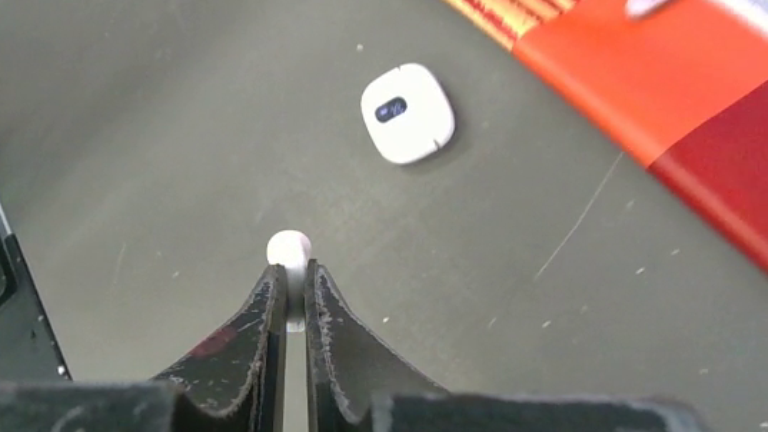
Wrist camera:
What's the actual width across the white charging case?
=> about 45 millimetres
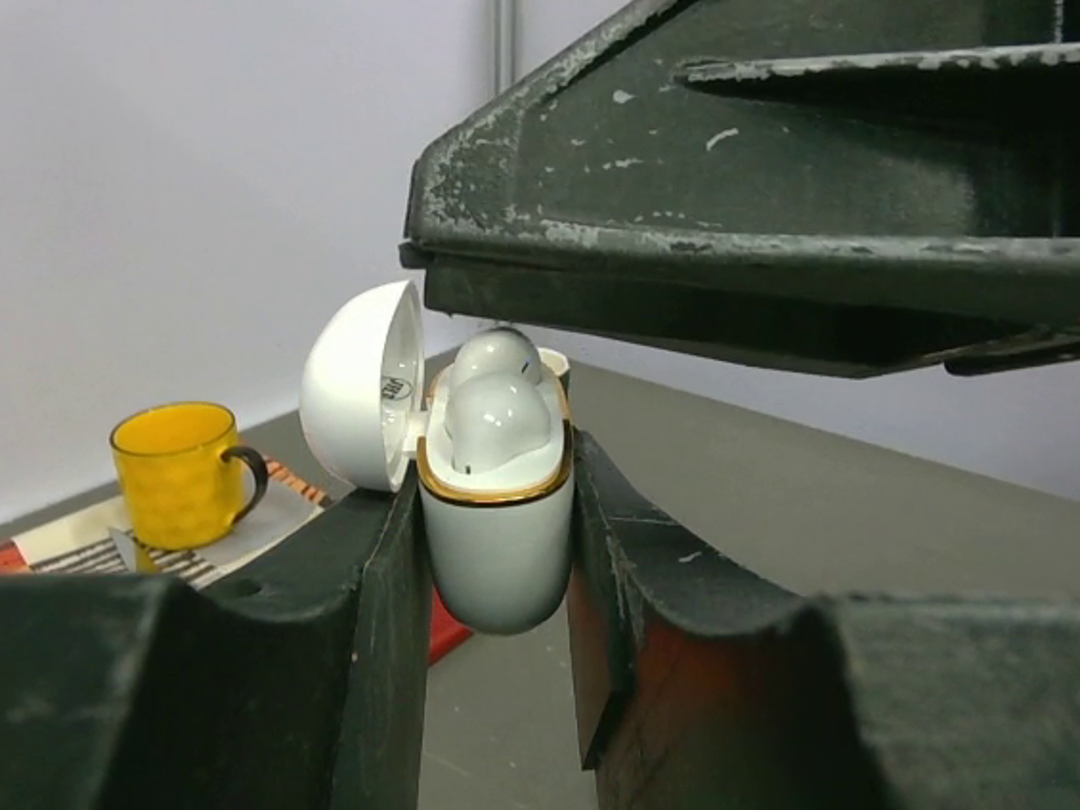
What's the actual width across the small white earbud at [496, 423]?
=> about 15 millimetres
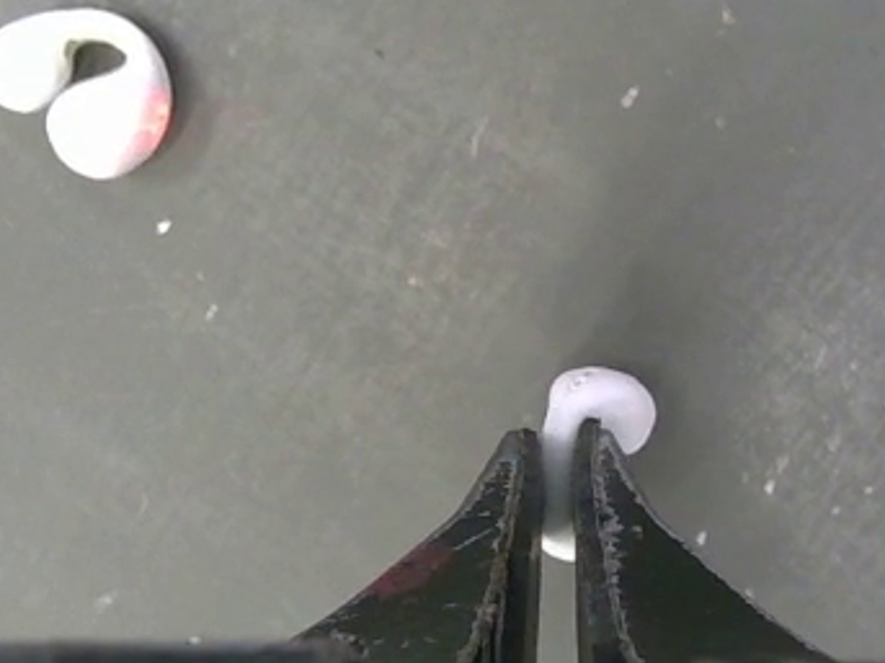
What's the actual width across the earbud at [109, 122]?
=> about 19 millimetres
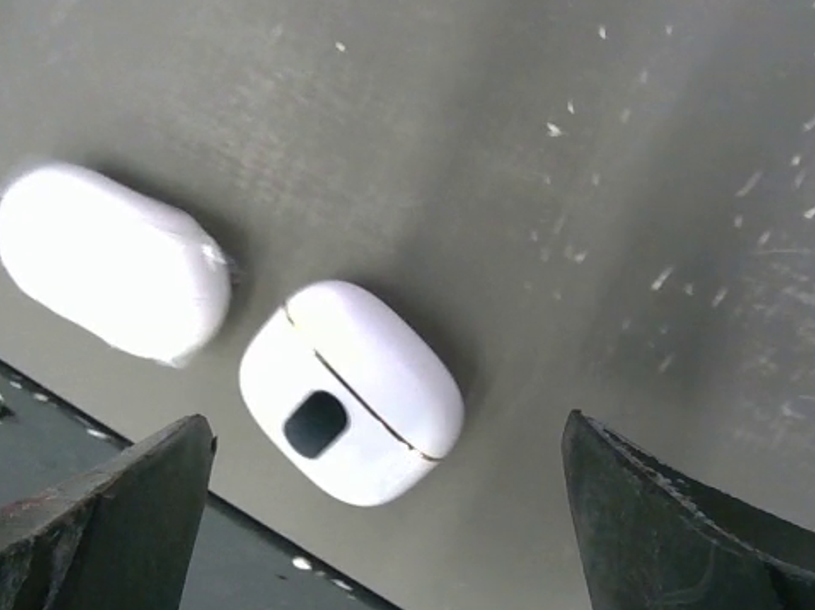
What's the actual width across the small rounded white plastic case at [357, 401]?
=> about 53 millimetres
